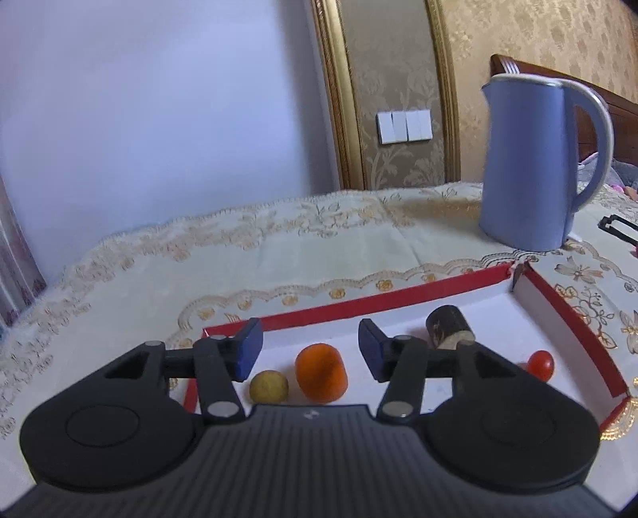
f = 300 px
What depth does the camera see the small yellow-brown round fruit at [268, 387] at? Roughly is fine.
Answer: 20 cm
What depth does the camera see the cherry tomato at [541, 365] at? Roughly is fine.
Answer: 16 cm
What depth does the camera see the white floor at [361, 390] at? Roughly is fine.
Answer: 21 cm
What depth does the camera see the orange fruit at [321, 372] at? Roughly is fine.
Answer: 18 cm
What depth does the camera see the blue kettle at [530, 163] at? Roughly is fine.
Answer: 29 cm
